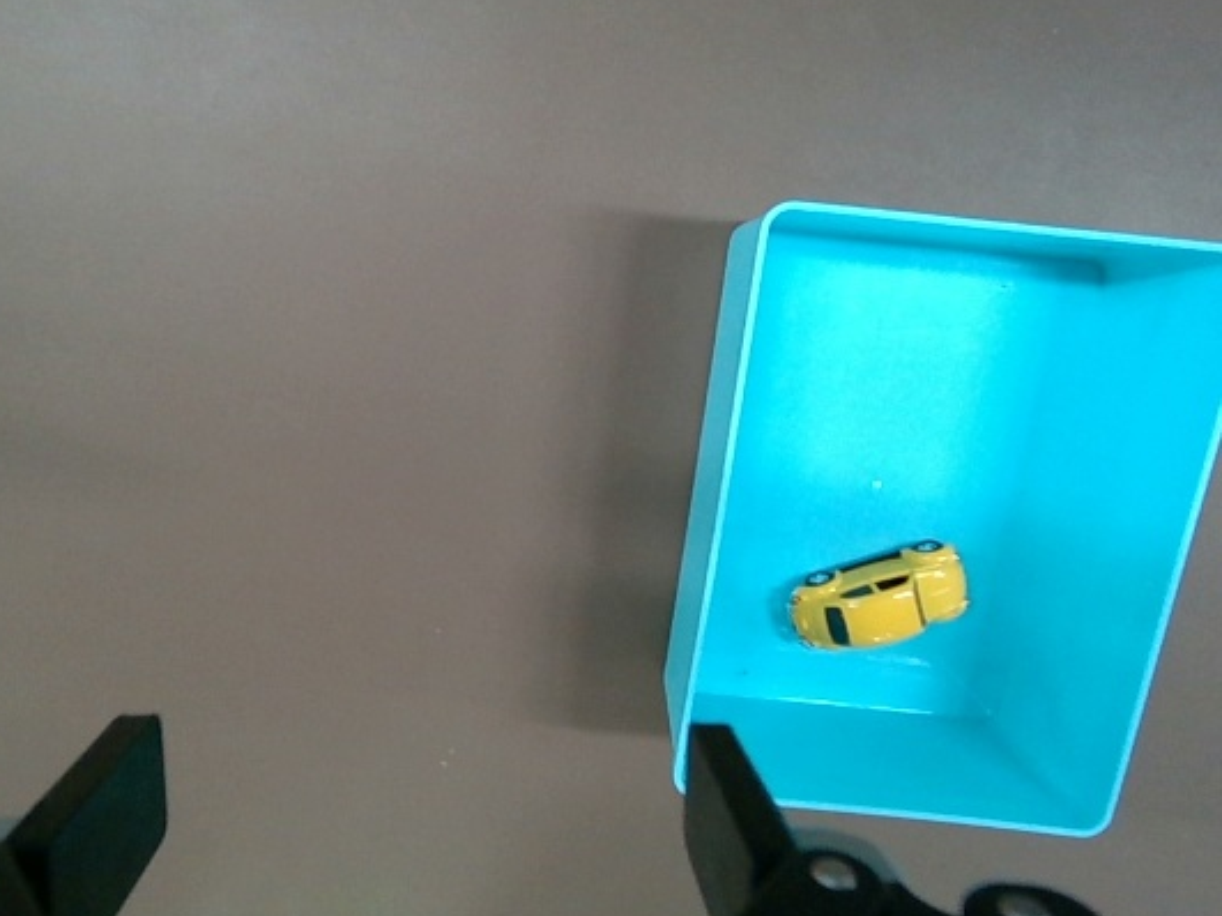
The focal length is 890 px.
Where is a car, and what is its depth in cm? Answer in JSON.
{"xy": [877, 599], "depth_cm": 53.0}
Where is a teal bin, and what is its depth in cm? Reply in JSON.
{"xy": [999, 390], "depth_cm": 53.2}
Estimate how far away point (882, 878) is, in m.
0.104
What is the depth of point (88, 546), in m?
0.574
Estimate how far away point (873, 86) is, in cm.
50.1
